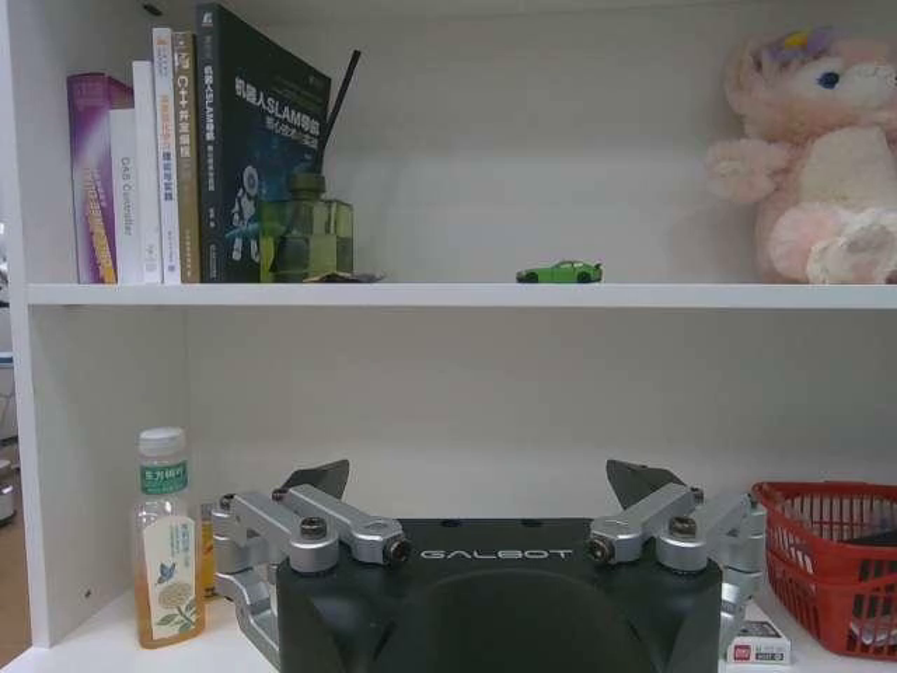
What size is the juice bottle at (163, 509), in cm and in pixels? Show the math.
True size ≈ 20.9 cm
Endpoints: (158, 428), (172, 643)
Size in the image = sqrt((172 - 158)^2 + (643 - 428)^2) = 215 px
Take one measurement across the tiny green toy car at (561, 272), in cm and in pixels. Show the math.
True size ≈ 7.9 cm
Endpoints: (519, 272), (601, 272)
Size in the image = 601 - 519 = 82 px
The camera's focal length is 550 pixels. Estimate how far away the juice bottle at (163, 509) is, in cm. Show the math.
Depth = focal length * true size / size in the image = 550 * 20.9 / 215 = 53.5 cm
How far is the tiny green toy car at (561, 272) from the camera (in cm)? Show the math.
Depth = focal length * true size / size in the image = 550 * 7.9 / 82 = 53.0 cm
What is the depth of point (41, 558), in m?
0.515
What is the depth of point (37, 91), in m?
0.501
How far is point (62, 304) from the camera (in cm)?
53.2
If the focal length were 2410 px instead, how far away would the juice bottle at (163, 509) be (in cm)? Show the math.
Depth = focal length * true size / size in the image = 2410 * 20.9 / 215 = 234.3 cm
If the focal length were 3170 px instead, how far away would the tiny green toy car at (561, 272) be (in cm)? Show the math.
Depth = focal length * true size / size in the image = 3170 * 7.9 / 82 = 305.4 cm
